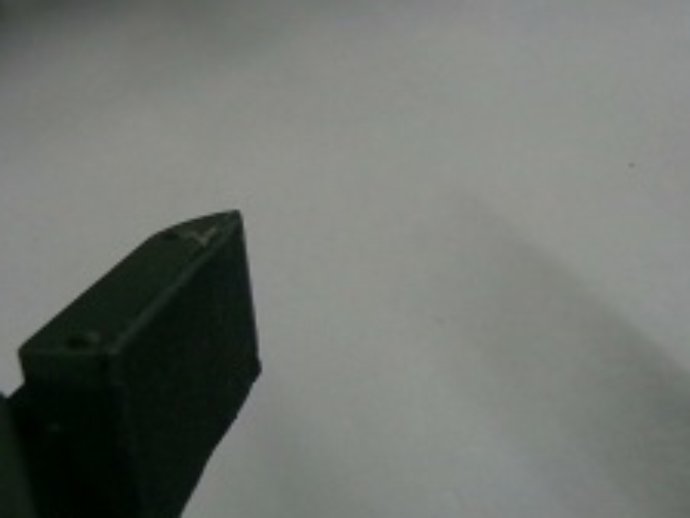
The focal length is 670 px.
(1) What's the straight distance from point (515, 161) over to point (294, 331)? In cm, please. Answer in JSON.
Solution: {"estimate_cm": 7.0}
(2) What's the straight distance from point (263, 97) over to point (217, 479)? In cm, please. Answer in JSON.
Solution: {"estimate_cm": 11.6}
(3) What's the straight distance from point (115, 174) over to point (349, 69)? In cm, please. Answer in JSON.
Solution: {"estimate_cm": 8.1}
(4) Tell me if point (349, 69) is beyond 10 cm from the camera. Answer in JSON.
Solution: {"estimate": true}
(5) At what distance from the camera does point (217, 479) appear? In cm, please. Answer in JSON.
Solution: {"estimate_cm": 15.8}
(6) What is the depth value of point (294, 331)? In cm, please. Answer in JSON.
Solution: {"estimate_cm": 16.9}
